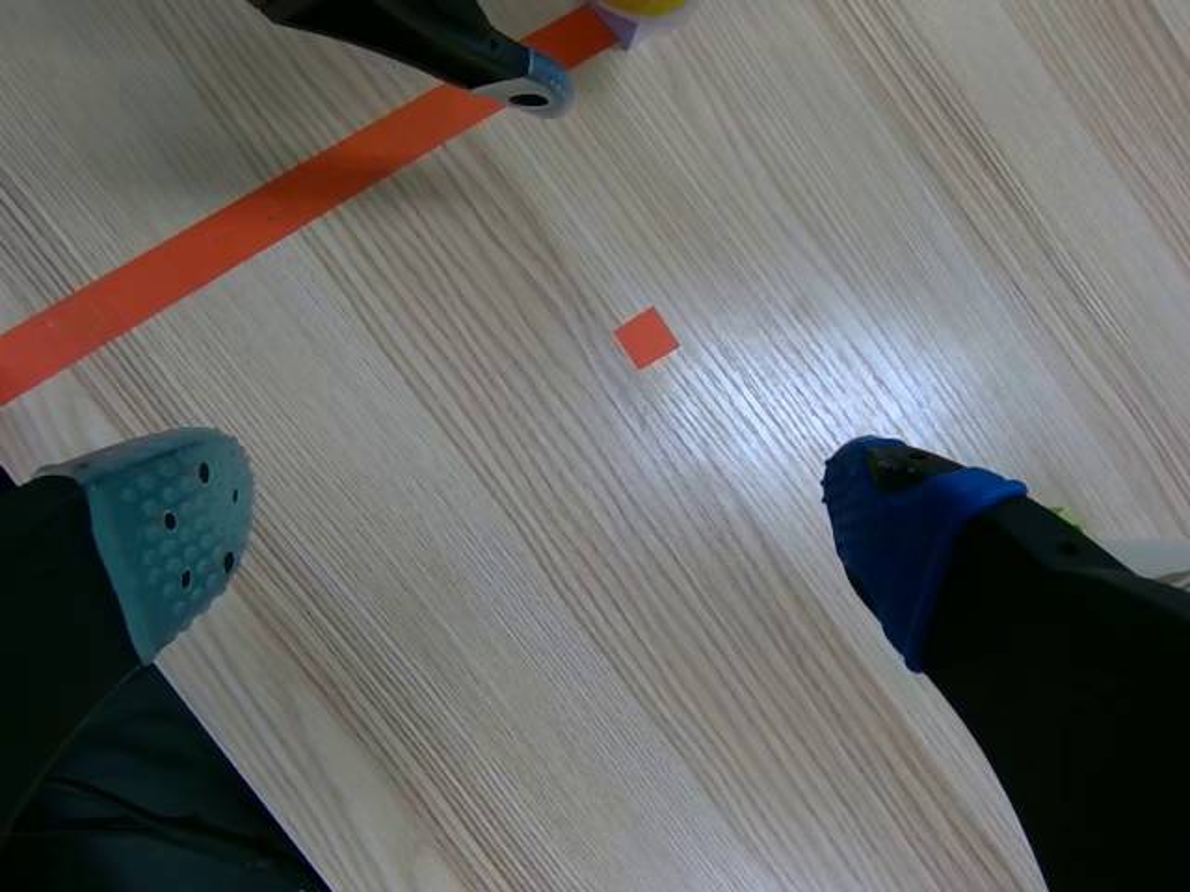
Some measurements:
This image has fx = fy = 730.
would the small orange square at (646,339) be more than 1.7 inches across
no
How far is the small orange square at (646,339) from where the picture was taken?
11.5 inches
